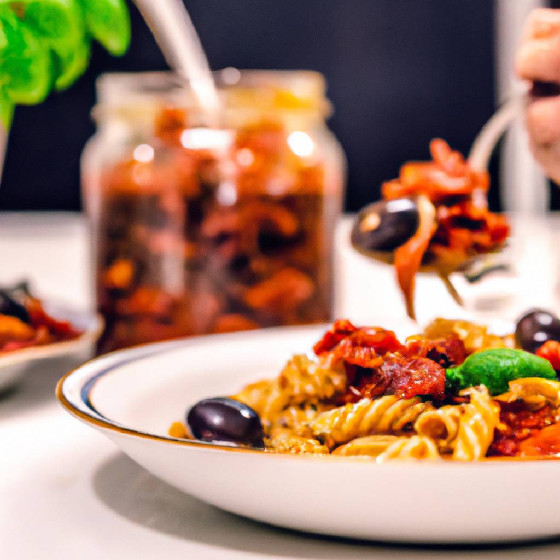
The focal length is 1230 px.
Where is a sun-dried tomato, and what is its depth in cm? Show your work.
Location: (437, 176)
Opposite edges: (383, 185), (487, 173)
Size in the image = √((487 − 383)² + (185 − 173)²) = 105 px
Real size ≈ 3.7 cm
Distance from the camera = focal length × real size / size in the image = 1230 × 3.7 / 105 = 43.3 cm
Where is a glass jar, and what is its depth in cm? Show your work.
Location: (212, 205)
Opposite edges: (145, 342), (275, 73)
Size in the image = √((275 − 145)² + (342 − 73)²) = 299 px
Real size ≈ 12.8 cm
Distance from the camera = focal length × real size / size in the image = 1230 × 12.8 / 299 = 52.7 cm
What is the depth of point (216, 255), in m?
0.52
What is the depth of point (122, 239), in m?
0.53
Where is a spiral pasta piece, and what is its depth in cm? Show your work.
Location: (366, 419)
Opposite edges: (311, 430), (431, 405)
Size in the image = √((431 − 311)² + (430 − 405)²) = 123 px
Real size ≈ 3.5 cm
Distance from the camera = focal length × real size / size in the image = 1230 × 3.5 / 123 = 35.0 cm
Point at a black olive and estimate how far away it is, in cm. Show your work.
Location: (225, 422)
Opposite edges: (187, 413), (262, 430)
Size in the image = √((262 − 187)² + (430 − 413)²) = 77 px
Real size ≈ 2.3 cm
Distance from the camera = focal length × real size / size in the image = 1230 × 2.3 / 77 = 36.7 cm
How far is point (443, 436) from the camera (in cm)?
34.1
